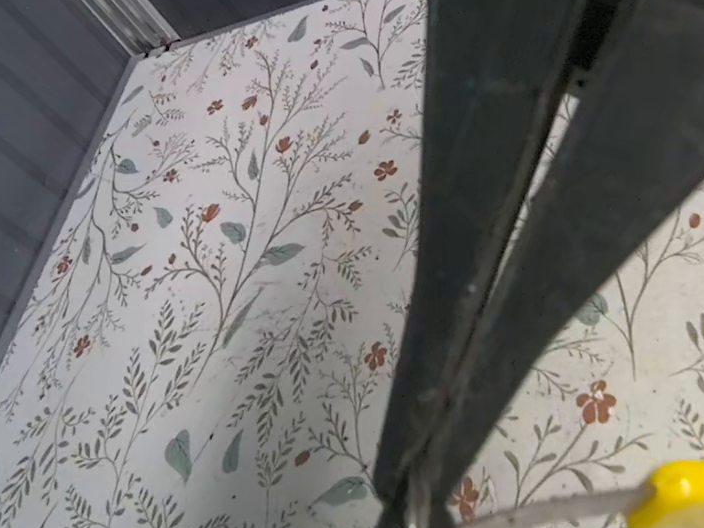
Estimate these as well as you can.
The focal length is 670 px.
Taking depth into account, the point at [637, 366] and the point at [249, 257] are 27 cm apart.
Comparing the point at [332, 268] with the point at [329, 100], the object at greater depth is the point at [329, 100].
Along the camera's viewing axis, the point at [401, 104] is 49 cm out.
